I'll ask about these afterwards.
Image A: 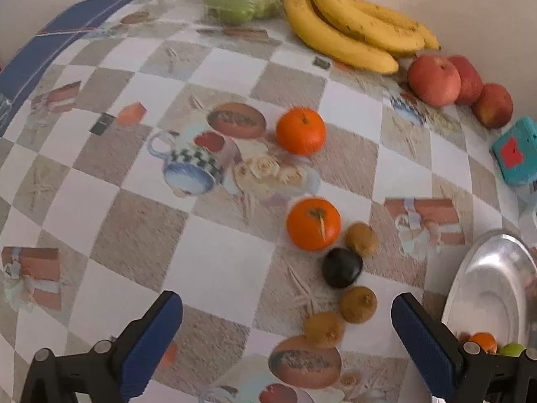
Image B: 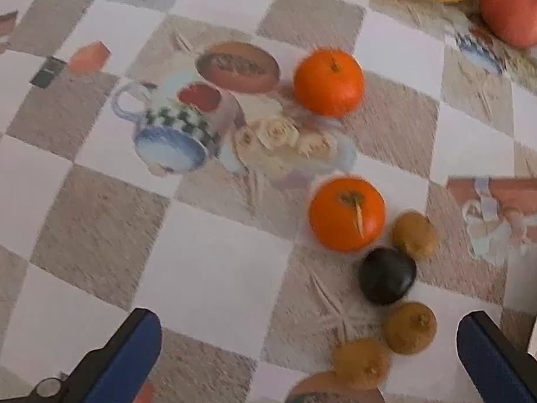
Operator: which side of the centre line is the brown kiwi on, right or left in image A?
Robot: right
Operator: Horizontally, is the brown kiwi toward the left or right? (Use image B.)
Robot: right
